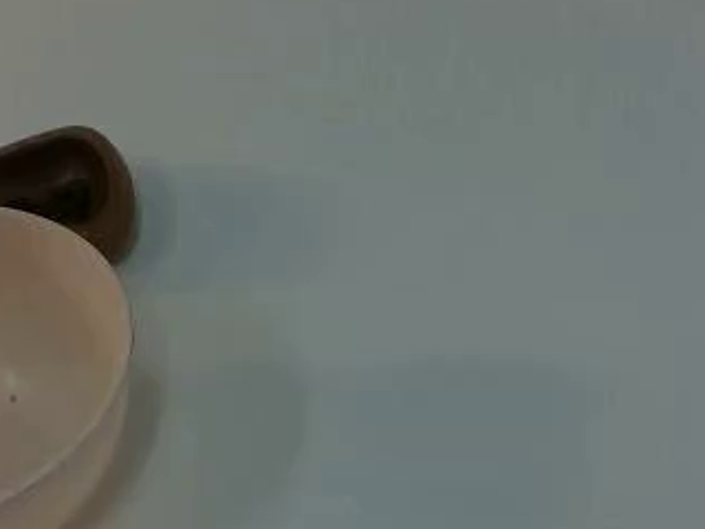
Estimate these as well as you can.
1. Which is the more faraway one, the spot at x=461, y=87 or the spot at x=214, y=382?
spot at x=461, y=87
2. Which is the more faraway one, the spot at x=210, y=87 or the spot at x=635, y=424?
spot at x=210, y=87
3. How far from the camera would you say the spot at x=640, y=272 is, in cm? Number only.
53.8
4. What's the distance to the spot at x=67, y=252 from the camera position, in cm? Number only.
47.5
